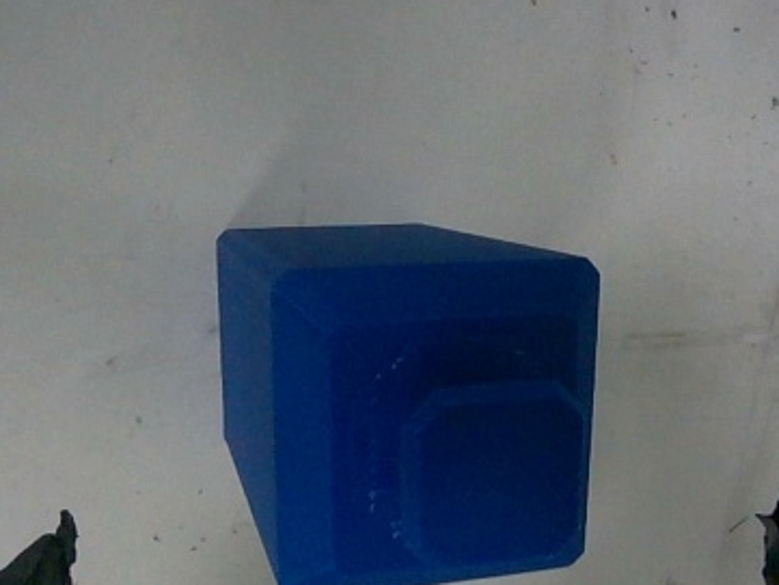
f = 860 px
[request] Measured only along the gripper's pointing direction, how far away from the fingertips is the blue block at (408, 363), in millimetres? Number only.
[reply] 17
